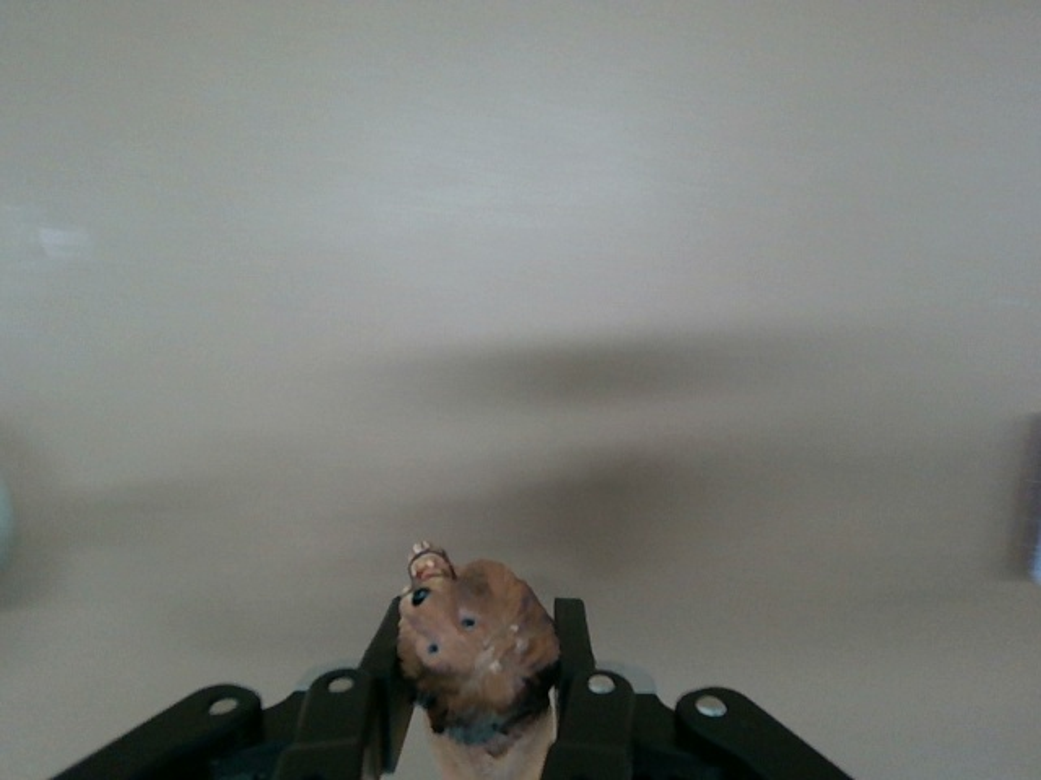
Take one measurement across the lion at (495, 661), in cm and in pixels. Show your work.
Actual span ≈ 3.3 cm
Opposite edges: (400, 661), (558, 661)
Apparent span = 558 − 400 = 158 px
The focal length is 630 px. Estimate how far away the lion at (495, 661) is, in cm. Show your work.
Distance = focal length × actual span ÷ apparent span = 630 × 3.3 ÷ 158 = 13.2 cm
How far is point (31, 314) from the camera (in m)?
0.316
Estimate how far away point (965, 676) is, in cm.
33.4
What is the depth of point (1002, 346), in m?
0.298
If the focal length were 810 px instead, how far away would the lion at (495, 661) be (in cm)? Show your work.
Distance = focal length × actual span ÷ apparent span = 810 × 3.3 ÷ 158 = 16.9 cm
